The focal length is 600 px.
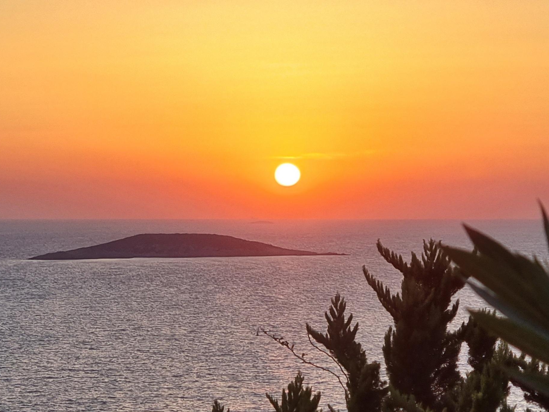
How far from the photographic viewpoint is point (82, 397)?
4787 centimetres

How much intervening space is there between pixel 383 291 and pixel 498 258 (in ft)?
50.0

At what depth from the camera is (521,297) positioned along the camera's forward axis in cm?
129

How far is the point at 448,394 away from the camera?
15.4m

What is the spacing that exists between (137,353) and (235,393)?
784 inches

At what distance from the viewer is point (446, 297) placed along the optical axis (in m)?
16.1

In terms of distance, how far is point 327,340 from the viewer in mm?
15732

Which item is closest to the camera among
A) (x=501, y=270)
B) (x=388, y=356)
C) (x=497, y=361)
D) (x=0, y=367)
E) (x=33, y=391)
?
(x=501, y=270)

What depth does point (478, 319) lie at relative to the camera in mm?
1416

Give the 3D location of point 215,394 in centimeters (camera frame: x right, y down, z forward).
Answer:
(-467, 1505, 4771)

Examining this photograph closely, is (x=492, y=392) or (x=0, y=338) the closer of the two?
(x=492, y=392)

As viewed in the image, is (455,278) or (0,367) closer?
(455,278)

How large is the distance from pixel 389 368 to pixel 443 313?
2.04 meters

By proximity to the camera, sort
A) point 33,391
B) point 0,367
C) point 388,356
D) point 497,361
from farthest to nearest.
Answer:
point 0,367
point 33,391
point 388,356
point 497,361

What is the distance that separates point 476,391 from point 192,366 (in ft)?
154

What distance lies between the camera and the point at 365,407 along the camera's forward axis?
14.4 metres

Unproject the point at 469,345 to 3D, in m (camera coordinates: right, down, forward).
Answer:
(5.41, 3.87, 16.64)

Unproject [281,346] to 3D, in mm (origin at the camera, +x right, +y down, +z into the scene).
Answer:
(819, 16752, 71635)

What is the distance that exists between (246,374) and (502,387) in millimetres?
42881

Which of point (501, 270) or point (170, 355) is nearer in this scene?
point (501, 270)

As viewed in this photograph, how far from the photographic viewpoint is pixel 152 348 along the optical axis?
66.5m

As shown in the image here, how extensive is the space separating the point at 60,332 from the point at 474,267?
276 ft

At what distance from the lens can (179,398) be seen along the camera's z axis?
155ft
